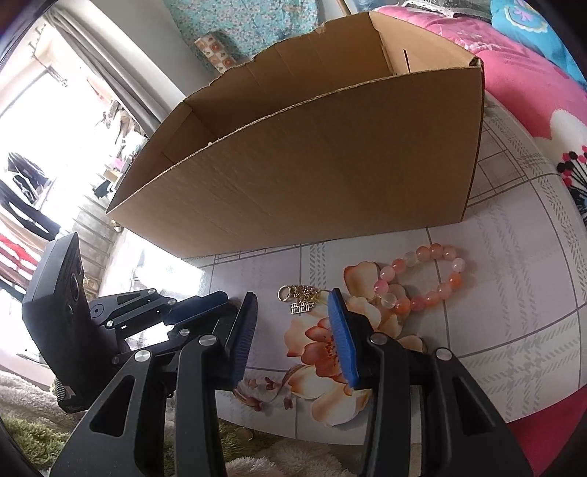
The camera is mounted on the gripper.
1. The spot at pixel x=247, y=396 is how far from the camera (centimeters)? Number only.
14.3
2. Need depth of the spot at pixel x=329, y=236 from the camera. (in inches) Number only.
6.6
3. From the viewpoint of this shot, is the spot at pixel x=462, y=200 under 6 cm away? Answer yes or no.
no
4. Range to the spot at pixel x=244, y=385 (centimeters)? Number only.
14.9
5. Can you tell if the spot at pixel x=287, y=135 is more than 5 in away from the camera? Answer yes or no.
no
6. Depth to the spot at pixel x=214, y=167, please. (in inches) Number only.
4.1
